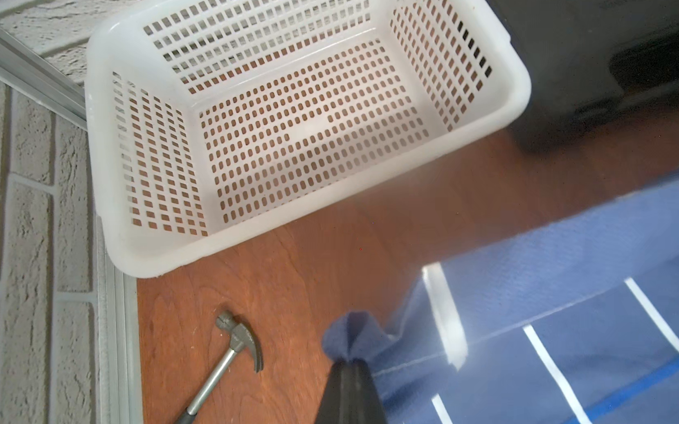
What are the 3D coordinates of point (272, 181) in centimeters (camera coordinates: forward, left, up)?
(33.0, 7.9, 3.4)

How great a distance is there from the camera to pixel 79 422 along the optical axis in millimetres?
302

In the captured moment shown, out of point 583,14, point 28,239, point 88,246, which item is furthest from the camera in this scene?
point 88,246

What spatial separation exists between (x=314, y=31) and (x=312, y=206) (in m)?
0.25

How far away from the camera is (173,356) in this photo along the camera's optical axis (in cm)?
30.2

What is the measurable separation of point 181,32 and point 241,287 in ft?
0.90

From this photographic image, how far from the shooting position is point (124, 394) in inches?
12.35

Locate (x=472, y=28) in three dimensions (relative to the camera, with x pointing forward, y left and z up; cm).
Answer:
(23.6, -11.9, 15.3)

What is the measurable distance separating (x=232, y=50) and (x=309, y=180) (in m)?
0.18

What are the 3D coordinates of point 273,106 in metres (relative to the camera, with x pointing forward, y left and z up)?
(0.357, 0.084, 0.128)

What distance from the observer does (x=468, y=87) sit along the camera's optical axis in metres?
0.26

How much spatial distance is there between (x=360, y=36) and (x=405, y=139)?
0.16m

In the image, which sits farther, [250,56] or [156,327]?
[250,56]

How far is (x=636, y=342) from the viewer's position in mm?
217

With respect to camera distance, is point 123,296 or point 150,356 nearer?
point 150,356

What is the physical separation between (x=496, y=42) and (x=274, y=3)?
9.55 inches

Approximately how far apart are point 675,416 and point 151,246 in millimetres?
438

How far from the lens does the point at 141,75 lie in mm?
314

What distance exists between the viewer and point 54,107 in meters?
0.38

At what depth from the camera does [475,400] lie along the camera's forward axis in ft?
0.75

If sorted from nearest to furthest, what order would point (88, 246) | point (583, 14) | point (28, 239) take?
point (583, 14) < point (28, 239) < point (88, 246)

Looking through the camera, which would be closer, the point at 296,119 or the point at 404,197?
the point at 404,197

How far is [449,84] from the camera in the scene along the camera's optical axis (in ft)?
0.93
